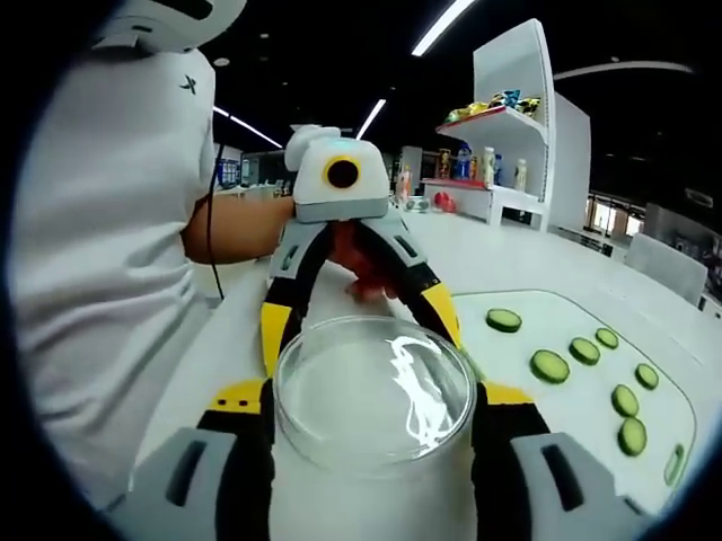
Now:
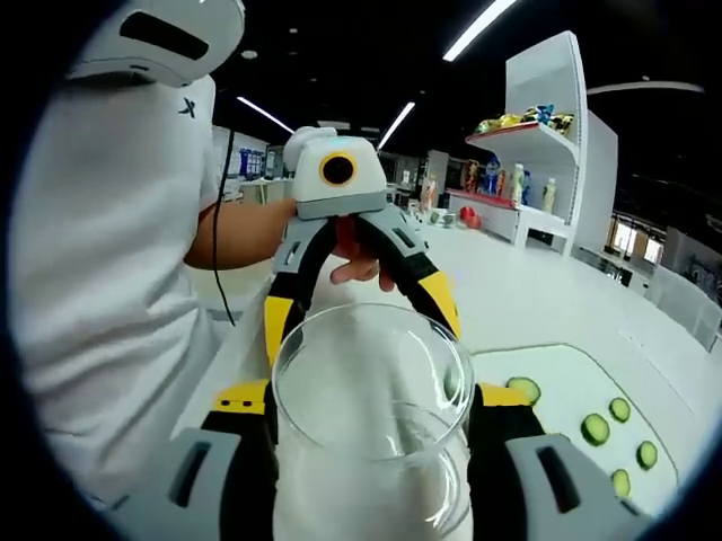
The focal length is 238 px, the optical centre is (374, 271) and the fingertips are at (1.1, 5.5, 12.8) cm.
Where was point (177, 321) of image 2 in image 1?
[172, 291]
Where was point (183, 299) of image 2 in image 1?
[175, 269]
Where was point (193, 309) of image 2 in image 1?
[187, 283]
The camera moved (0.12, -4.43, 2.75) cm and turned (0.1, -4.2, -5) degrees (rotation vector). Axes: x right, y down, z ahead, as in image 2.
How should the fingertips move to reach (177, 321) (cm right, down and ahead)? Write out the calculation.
Same point in image 1: (172, 291)
Lens distortion: too large to triangulate
Depth ≈ 15.1 cm
Right of the camera ≈ -17.2 cm
Down from the camera ≈ 4.4 cm
Offset = (right, down, depth) - fingertips = (-17.2, 4.4, 15.1) - (1.1, 5.5, 12.8) = (-18.3, -1.1, 2.3) cm
Between the fingers? no
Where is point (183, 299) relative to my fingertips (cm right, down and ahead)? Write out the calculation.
Same point in image 1: (175, 269)
Lens distortion: too large to triangulate
Depth ≈ 17.0 cm
Right of the camera ≈ -18.1 cm
Down from the camera ≈ 2.7 cm
Offset = (right, down, depth) - fingertips = (-18.1, 2.7, 17.0) - (1.1, 5.5, 12.8) = (-19.2, -2.8, 4.2) cm
Between the fingers? no
